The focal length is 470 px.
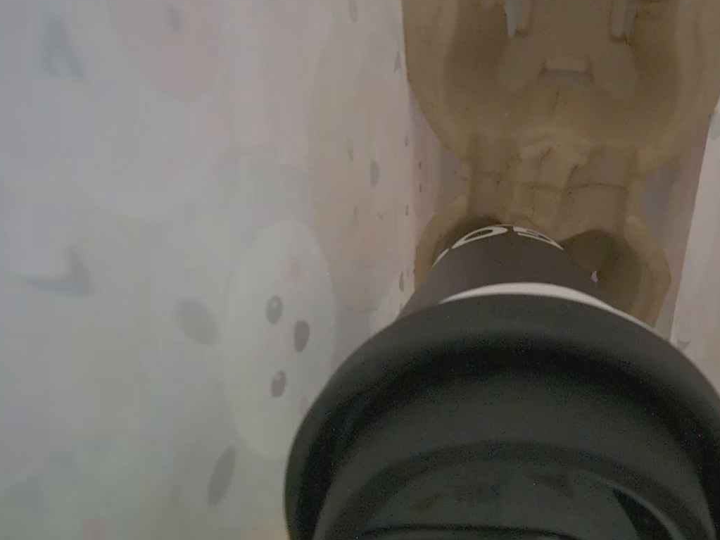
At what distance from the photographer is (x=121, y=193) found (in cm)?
9.6

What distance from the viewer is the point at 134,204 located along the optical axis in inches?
3.84

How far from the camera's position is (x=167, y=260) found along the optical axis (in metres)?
0.102

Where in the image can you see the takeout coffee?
[513,450]

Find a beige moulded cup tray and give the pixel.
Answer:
(576,49)

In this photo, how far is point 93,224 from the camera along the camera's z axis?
92mm

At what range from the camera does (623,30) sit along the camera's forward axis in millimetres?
148

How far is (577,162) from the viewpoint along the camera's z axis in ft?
0.512

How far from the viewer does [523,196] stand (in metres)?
0.167
